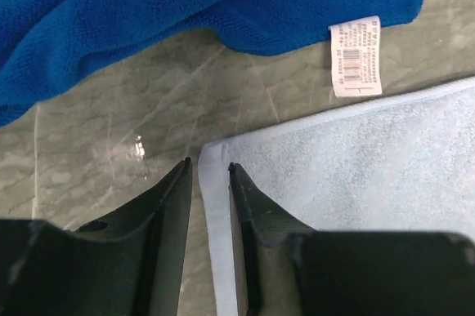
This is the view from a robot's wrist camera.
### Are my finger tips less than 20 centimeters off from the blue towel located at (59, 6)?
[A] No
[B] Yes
B

